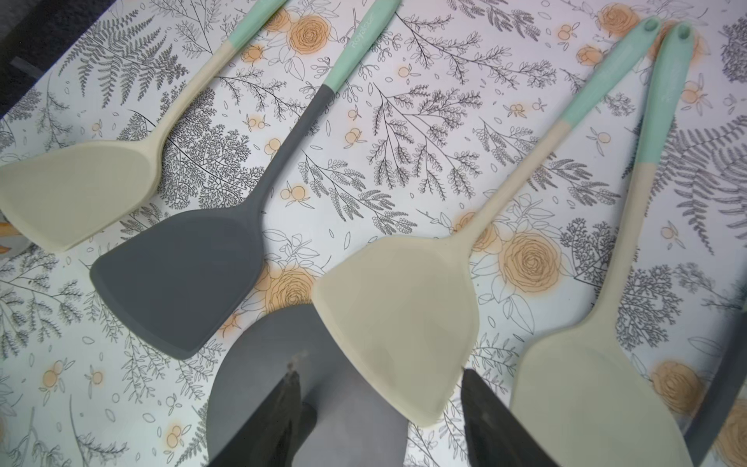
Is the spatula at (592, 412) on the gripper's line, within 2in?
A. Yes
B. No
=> B. No
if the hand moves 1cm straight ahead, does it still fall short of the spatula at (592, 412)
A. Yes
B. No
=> A. Yes
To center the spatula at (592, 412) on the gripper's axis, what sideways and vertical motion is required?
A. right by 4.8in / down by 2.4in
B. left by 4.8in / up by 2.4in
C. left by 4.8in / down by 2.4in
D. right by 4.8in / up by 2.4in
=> A. right by 4.8in / down by 2.4in
